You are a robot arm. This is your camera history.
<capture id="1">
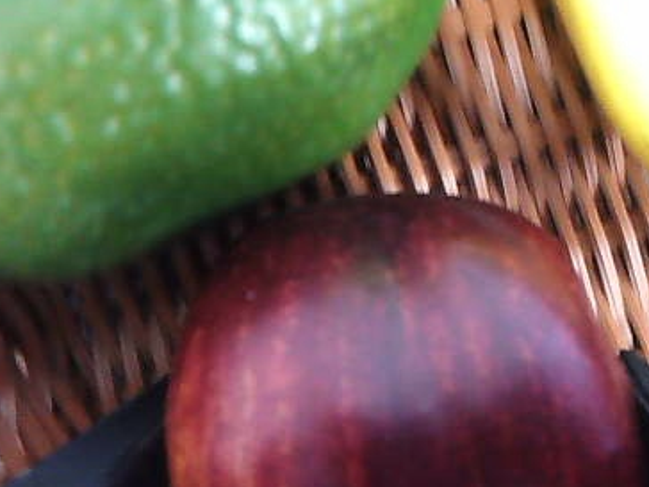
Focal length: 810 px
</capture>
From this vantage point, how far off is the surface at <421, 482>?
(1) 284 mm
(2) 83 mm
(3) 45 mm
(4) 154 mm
2
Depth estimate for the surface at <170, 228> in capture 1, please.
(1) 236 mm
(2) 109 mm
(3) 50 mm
2
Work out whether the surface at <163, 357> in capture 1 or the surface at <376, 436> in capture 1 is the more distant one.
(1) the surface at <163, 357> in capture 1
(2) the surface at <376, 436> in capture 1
1
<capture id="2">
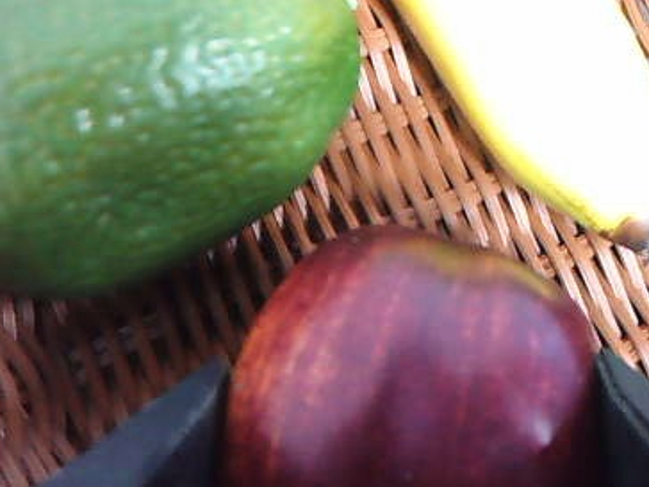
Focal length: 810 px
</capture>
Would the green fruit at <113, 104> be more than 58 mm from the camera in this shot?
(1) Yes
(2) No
1
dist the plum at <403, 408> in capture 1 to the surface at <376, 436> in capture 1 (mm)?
4 mm
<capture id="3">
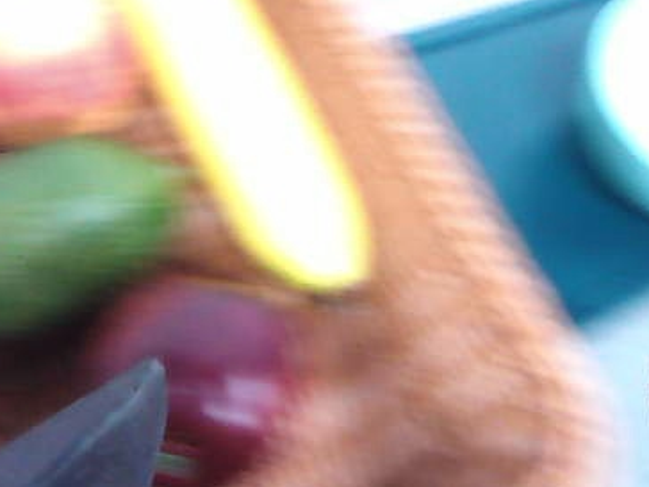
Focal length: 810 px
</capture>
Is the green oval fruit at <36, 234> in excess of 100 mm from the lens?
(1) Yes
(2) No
1
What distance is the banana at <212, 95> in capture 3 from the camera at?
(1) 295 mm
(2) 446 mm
1
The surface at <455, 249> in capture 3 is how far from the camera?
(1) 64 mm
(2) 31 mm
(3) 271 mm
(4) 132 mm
3
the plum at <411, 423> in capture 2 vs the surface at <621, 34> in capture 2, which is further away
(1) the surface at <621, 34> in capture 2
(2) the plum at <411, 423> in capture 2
1
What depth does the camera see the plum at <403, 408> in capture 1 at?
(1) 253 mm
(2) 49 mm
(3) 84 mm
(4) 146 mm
3
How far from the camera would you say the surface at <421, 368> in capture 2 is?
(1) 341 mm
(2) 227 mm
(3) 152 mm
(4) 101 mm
4
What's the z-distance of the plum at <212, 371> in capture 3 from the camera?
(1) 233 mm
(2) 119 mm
1
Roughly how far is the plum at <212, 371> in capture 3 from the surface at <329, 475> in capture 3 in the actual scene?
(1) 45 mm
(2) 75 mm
2
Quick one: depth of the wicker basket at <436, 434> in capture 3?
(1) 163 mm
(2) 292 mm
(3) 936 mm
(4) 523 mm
2
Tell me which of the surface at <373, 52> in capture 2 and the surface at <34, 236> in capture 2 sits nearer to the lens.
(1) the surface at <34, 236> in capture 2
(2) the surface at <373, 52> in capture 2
1
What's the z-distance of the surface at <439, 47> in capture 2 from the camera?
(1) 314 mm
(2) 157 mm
2
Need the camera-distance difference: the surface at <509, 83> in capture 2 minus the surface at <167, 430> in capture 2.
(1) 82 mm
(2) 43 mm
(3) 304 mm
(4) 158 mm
2
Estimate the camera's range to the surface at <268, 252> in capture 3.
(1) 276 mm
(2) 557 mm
1
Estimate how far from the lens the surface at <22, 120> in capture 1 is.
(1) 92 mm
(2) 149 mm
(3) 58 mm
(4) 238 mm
1
